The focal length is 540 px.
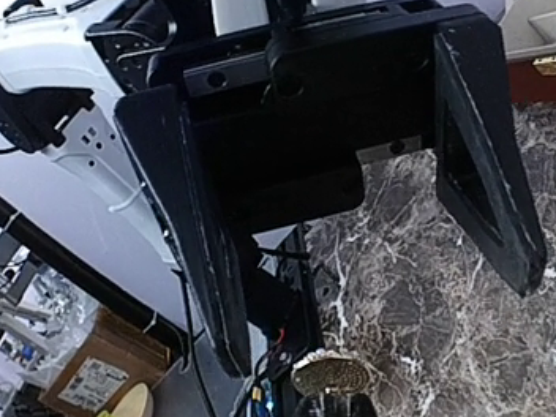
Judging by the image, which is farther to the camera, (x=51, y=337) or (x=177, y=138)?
(x=51, y=337)

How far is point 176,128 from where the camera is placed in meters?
0.142

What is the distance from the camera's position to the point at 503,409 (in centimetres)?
30.1

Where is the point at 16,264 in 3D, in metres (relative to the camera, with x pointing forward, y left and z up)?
(0.994, 0.520, -0.121)

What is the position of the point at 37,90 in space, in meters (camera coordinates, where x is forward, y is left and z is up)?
(0.445, 0.218, 0.099)

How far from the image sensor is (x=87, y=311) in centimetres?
90.1

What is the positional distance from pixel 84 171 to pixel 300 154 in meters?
0.365

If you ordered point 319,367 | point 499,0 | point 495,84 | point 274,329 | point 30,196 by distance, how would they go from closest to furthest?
point 319,367 → point 495,84 → point 274,329 → point 499,0 → point 30,196

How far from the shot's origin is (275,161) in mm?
184

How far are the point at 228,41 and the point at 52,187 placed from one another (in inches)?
27.93

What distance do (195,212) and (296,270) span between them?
57.9 centimetres

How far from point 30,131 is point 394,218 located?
1.258 feet

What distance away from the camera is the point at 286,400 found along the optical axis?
53.0 cm

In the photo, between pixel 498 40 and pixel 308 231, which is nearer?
pixel 498 40

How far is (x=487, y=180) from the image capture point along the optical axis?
0.423ft

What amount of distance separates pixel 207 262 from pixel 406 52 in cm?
8.7

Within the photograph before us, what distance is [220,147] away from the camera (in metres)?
0.179

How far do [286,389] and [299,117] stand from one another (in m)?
0.429

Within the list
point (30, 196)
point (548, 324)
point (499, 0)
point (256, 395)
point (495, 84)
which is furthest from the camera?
point (30, 196)

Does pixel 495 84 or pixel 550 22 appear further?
pixel 550 22

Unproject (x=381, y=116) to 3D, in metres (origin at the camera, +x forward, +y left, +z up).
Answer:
(0.179, -0.035, 0.031)

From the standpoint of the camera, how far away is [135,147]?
0.142 meters

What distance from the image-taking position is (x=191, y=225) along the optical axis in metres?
0.130
